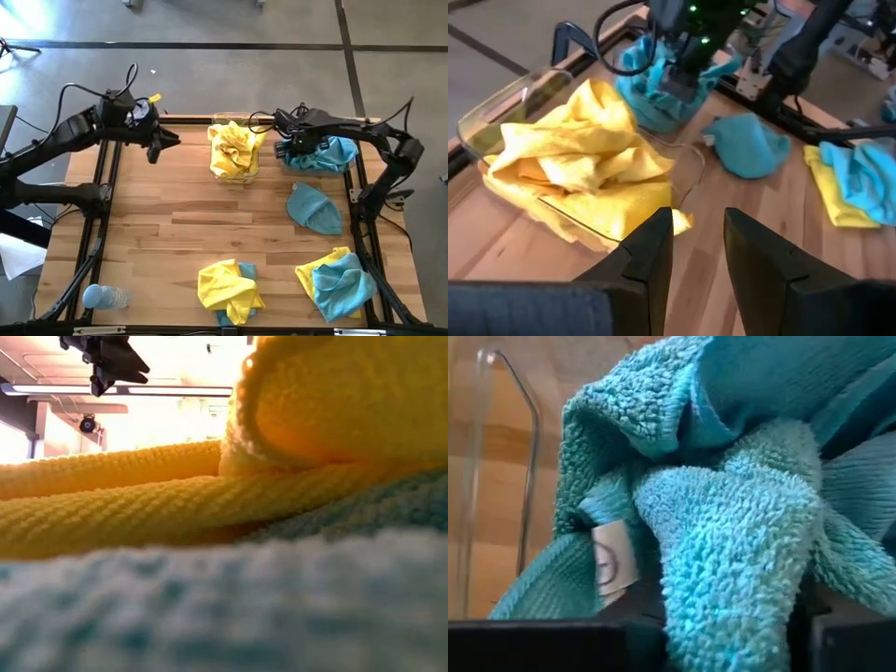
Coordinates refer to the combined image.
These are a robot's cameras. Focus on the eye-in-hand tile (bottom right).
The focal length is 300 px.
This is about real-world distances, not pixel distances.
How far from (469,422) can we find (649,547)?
4.91 inches

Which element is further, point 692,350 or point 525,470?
point 525,470

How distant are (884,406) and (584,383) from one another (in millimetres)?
132

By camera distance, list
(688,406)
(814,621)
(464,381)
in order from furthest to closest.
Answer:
(464,381) → (688,406) → (814,621)

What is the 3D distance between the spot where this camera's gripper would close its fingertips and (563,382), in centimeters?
11.6

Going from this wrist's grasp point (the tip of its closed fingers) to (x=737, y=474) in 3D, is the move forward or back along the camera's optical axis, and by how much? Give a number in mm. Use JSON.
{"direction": "back", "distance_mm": 31}

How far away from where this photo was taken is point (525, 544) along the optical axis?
16.8 centimetres

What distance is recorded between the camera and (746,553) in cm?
6.3

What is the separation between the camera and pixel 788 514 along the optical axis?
0.07 m

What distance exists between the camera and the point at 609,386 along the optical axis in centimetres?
8.7

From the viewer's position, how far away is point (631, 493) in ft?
0.30

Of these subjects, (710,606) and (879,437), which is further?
(879,437)

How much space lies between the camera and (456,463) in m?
0.16

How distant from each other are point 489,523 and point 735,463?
142 mm

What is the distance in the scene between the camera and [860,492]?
96 millimetres

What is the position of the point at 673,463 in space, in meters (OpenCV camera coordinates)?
(0.001, -0.012, 0.090)

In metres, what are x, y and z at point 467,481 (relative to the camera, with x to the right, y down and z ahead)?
(-0.103, -0.011, 0.160)

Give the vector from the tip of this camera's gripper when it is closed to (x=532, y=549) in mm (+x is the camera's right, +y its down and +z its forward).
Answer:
(-93, 6, 60)

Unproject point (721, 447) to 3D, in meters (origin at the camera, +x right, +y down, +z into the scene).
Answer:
(0.014, -0.016, 0.086)

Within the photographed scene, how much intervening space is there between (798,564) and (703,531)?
0.02 m

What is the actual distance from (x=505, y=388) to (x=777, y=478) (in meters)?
0.14

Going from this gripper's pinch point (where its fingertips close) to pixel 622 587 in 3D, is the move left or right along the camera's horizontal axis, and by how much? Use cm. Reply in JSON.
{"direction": "left", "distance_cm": 3.2}

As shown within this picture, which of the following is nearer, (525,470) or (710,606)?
(710,606)

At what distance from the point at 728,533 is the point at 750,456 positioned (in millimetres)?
26

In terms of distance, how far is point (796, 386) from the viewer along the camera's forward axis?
0.09 metres

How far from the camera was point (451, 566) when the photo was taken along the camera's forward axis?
0.17 m

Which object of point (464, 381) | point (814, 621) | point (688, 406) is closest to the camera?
point (814, 621)
